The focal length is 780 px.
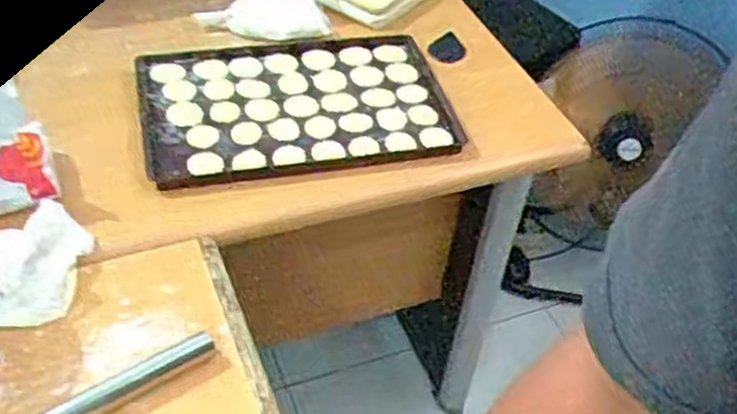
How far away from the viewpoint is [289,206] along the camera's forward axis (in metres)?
0.857

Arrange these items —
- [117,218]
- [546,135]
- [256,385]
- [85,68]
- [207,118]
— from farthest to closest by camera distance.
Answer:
[546,135]
[85,68]
[207,118]
[117,218]
[256,385]

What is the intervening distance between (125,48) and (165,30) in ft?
0.194

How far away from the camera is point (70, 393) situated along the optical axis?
687 millimetres

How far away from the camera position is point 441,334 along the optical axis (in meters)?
1.517

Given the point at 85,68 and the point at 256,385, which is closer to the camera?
the point at 256,385

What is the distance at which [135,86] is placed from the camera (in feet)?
3.134

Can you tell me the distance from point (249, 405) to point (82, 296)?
19.7 cm

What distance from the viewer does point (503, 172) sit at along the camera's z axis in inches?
36.75

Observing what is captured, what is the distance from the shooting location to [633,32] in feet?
5.096

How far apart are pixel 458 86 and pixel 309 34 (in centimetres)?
22.3

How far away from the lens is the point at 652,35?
160.5 centimetres

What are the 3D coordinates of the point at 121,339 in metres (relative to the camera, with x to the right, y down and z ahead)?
(-0.227, 0.122, 0.720)

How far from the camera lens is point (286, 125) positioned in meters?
0.942

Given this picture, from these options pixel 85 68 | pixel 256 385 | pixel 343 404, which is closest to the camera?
pixel 256 385

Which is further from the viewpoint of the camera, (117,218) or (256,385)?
(117,218)

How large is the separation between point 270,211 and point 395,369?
0.749 meters

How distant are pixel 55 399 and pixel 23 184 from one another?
245 mm

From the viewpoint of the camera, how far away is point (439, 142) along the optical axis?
36.73 inches

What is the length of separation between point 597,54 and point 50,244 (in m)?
1.074

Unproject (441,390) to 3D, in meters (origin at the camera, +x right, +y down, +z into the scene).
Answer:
(0.143, 0.357, 1.530)

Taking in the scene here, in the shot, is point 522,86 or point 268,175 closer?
point 268,175

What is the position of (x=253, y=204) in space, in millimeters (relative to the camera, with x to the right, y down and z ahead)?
(-123, -3, 841)
